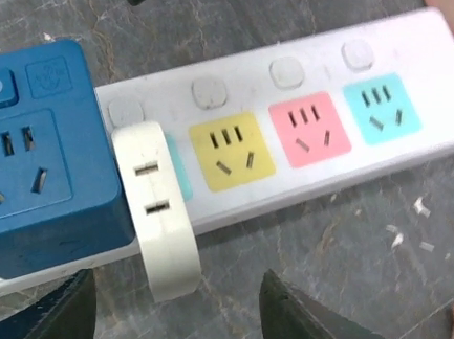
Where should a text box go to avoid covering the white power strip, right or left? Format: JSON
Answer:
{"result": "left"}
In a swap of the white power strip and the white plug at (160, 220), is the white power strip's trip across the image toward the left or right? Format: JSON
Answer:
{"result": "left"}
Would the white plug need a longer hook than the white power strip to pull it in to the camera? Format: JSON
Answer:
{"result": "no"}
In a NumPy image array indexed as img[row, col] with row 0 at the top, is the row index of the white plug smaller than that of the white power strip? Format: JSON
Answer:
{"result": "no"}
